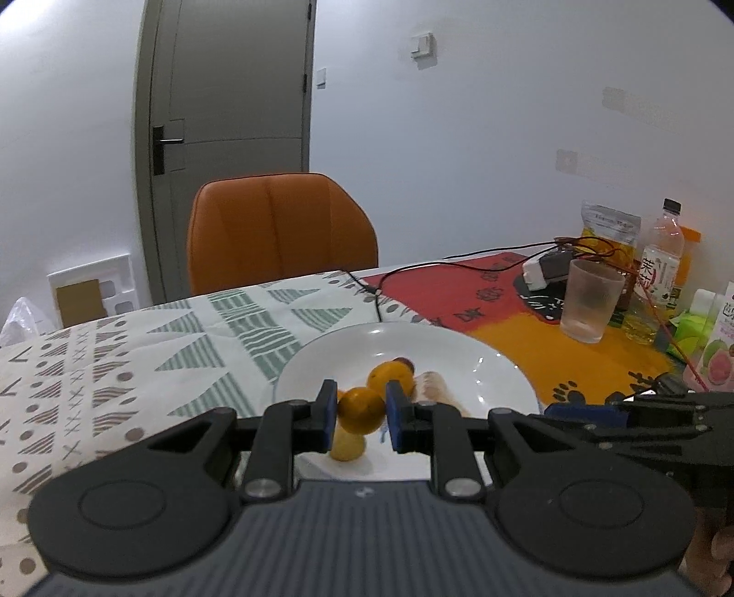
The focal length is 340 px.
In this image, the depth of the surface at (x=560, y=345) is roughly 15.6 inches.
Measured from the camera, the surface at (x=273, y=225) is 30.4 inches away.
The surface at (x=569, y=425) sits 5.6 inches from the camera.
The surface at (x=626, y=121) is at a depth of 18.6 inches.
The distance between the lens and the surface at (x=241, y=166) is 57.8 inches.
Straight-line distance, the surface at (x=241, y=166) to the surface at (x=560, y=345): 60.9 inches.
